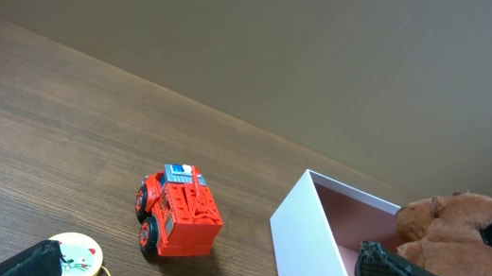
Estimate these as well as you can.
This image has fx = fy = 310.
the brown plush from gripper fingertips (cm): 27.8
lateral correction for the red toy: left
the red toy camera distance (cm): 25.7
